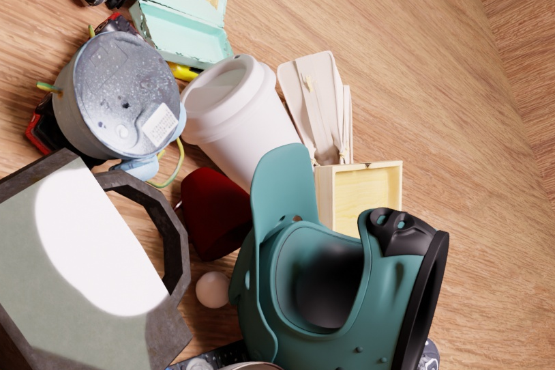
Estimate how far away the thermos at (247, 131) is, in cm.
78.2
